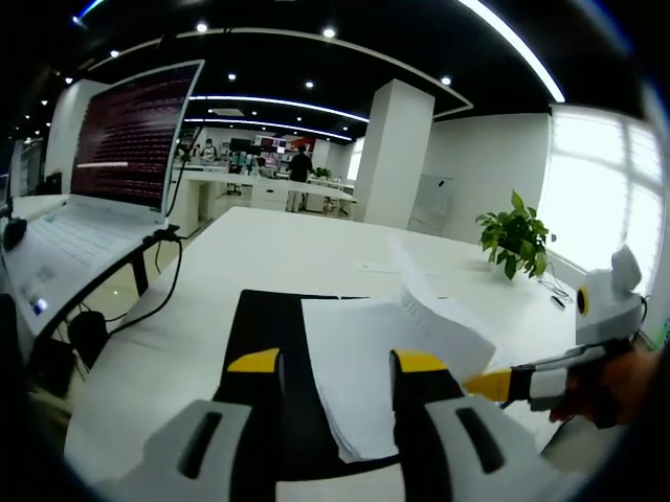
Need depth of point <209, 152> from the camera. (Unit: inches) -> 177.6 in
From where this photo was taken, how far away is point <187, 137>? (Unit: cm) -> 434.5 cm
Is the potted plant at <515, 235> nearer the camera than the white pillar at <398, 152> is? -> yes
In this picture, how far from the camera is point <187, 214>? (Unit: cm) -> 204.7 cm
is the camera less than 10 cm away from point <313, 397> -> no
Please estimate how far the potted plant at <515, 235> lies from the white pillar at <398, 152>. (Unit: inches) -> 94.2 in
